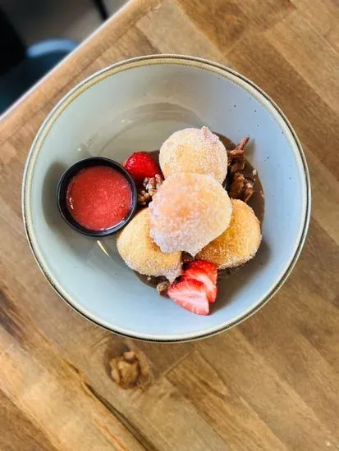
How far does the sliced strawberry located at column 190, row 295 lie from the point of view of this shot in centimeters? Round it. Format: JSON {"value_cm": 71}
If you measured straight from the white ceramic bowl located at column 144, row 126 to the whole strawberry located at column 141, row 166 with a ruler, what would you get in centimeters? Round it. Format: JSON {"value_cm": 4}
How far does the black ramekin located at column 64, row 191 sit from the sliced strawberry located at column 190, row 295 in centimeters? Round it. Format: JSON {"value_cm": 13}
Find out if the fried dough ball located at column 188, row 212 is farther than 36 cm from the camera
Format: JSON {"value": true}
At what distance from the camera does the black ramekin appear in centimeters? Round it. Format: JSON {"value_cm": 72}
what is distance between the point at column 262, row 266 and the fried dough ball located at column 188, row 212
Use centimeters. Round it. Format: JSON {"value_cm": 8}
